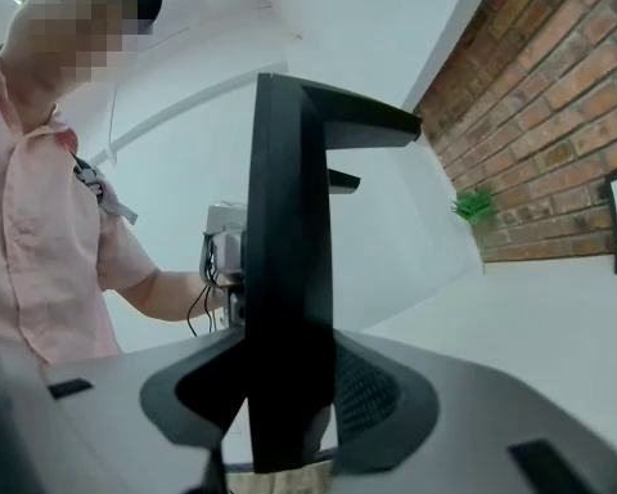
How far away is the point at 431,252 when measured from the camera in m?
0.702

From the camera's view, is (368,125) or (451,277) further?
(451,277)

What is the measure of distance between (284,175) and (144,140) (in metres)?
1.435

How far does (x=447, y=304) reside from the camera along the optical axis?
60.9 cm

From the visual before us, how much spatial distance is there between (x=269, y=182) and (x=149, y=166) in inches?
49.25

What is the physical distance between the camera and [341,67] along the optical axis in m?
0.669

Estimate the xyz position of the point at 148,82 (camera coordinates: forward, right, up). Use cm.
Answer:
(84.6, -116.1, 121.4)

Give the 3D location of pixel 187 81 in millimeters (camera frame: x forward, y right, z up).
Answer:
(837, -759, 1064)

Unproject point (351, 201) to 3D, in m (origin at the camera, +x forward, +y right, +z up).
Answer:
(0.809, 0.187, 0.194)

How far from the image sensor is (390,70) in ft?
1.621

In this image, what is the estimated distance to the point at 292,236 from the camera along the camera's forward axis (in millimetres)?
94

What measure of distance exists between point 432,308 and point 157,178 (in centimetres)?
142.6

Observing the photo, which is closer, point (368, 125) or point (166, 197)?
point (368, 125)

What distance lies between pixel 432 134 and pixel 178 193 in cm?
121.2

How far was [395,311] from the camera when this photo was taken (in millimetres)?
760

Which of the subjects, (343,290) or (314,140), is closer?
(314,140)

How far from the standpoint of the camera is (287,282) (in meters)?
0.091

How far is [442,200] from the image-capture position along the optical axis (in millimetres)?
696

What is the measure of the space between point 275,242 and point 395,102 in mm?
790

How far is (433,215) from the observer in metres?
0.698

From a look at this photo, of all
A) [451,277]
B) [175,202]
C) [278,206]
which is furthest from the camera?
[175,202]

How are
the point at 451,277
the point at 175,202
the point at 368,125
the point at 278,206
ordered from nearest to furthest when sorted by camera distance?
the point at 278,206 → the point at 368,125 → the point at 451,277 → the point at 175,202

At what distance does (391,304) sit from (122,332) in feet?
4.459
